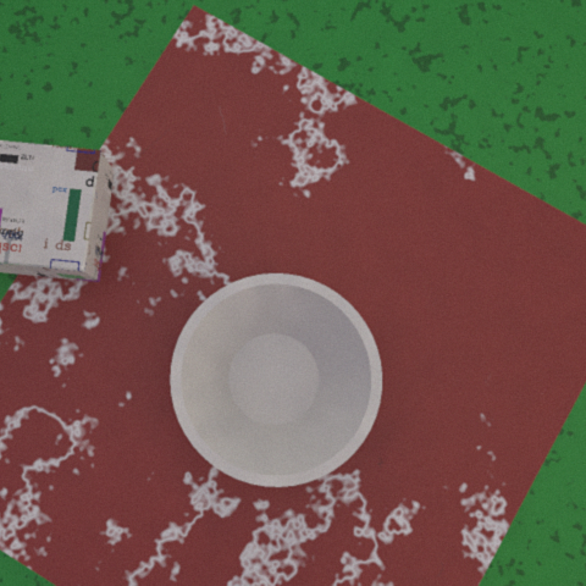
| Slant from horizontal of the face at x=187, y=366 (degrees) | 58 |
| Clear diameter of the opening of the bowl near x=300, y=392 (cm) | 8 |
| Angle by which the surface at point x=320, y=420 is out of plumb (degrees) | 38 |
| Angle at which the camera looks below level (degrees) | 81 |
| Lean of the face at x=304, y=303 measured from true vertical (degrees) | 34 |
